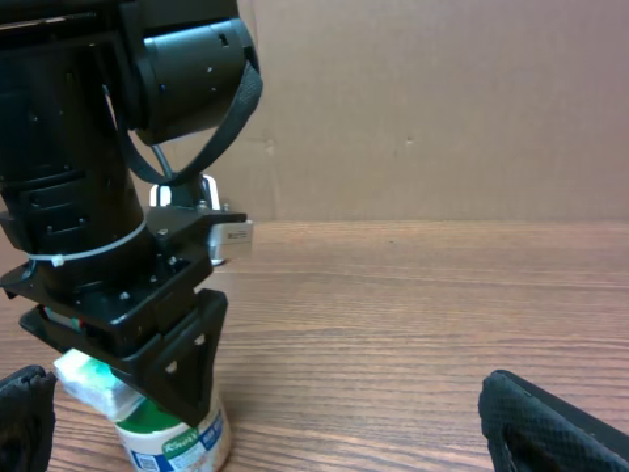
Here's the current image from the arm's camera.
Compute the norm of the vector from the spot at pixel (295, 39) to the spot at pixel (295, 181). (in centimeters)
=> 19.1
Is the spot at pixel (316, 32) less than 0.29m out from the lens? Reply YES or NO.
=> NO
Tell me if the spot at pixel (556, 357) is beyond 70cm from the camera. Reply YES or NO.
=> NO
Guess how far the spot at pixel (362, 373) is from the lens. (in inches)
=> 14.0
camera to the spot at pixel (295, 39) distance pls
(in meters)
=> 0.541
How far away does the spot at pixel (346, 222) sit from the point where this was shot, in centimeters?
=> 63.1
